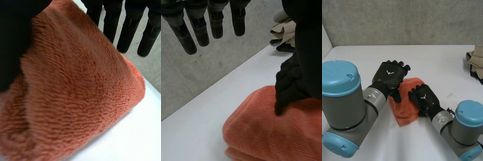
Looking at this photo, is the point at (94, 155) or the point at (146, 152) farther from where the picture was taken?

the point at (146, 152)

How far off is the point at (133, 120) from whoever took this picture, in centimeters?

19 centimeters

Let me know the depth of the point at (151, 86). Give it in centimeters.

55 centimeters

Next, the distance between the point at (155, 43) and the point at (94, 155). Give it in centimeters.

67 centimeters

